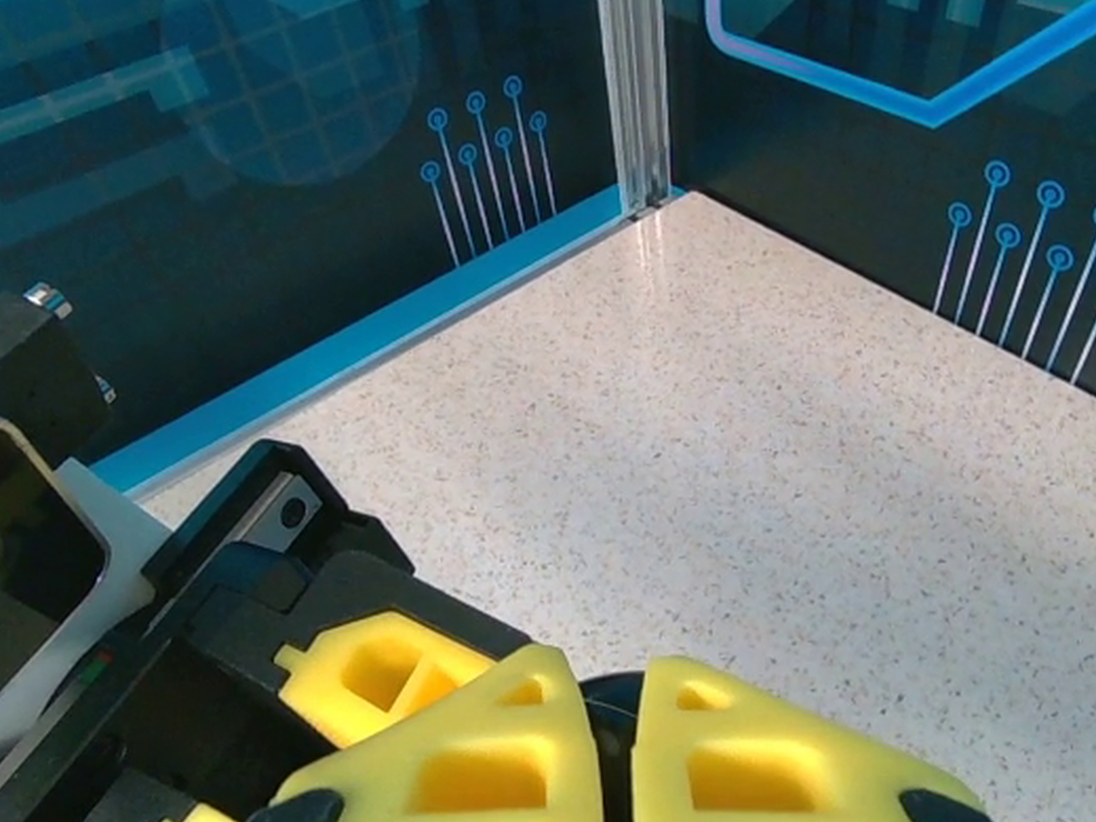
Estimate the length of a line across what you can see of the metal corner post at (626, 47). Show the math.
Real span ≈ 5.2 cm
Endpoints: (604, 48), (663, 46)
Span in the image = sqrt((663 - 604)^2 + (48 - 46)^2) = 59 px
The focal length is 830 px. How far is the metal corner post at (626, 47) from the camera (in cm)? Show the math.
Distance from the camera = focal length * real span / span in the image = 830 * 5.2 / 59 = 73.2 cm
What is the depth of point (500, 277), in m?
0.734
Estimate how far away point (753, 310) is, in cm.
65.5
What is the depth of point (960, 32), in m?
0.508
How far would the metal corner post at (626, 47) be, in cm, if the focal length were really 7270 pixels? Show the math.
Distance from the camera = focal length * real span / span in the image = 7270 * 5.2 / 59 = 640.7 cm
